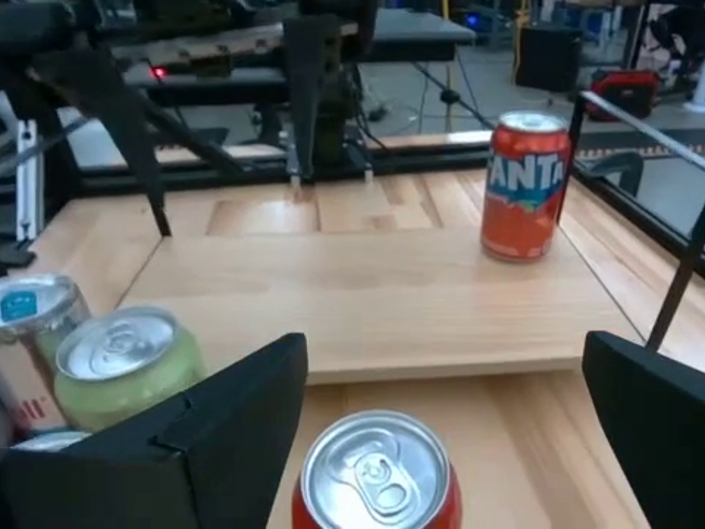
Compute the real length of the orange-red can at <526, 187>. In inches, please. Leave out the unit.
5.0

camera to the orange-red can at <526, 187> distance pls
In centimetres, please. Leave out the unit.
38.9

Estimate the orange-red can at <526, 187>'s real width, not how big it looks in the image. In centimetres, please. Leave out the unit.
6.6

